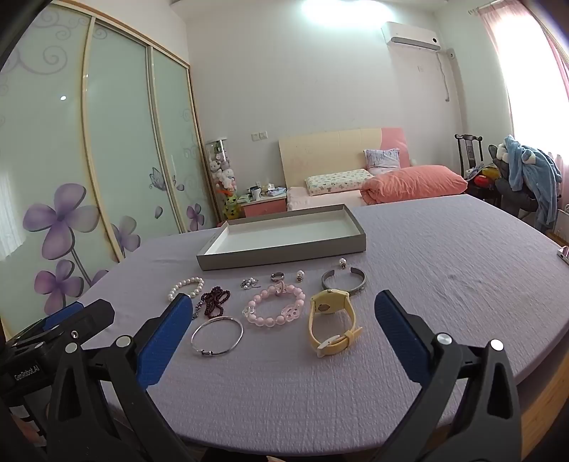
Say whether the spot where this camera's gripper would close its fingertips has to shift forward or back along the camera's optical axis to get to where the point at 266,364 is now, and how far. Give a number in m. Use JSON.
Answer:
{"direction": "forward", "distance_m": 0.074}

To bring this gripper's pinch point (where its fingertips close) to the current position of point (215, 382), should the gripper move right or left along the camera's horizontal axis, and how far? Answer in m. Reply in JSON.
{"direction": "left", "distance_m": 0.073}

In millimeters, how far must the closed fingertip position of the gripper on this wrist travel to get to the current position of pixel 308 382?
120

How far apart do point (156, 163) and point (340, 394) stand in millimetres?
1825

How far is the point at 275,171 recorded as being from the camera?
7.942 feet

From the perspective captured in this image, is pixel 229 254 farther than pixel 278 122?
No

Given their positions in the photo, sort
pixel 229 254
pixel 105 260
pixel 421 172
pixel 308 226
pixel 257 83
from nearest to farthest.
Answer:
pixel 229 254 < pixel 308 226 < pixel 105 260 < pixel 421 172 < pixel 257 83

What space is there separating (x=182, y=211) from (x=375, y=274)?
1.811 m

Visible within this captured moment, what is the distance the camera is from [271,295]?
12.47 inches

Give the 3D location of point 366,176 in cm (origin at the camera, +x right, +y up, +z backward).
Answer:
(79.4, 52.8, -197.1)

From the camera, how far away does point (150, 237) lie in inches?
52.58

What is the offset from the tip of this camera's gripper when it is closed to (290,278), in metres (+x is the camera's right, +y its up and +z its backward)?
(0.009, -0.041, -0.223)

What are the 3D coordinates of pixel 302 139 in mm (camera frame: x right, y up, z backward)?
(199, 988, -2237)

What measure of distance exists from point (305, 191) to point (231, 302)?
1.952m

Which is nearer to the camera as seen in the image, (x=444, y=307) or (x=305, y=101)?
(x=444, y=307)

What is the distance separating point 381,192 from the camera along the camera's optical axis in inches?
47.88

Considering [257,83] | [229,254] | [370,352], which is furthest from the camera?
[257,83]

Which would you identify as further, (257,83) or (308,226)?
(257,83)

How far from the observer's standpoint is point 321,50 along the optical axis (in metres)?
1.882

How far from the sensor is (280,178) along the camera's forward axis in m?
2.446

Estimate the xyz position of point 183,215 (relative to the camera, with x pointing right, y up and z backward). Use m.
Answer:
(-0.884, 0.137, -1.788)

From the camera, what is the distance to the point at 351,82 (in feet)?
6.602

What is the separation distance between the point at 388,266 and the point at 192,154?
7.428 ft

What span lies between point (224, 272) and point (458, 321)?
0.392 m

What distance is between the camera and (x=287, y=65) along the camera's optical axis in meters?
1.975

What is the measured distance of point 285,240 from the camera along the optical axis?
48.8 centimetres

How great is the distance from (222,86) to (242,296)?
2.569 m
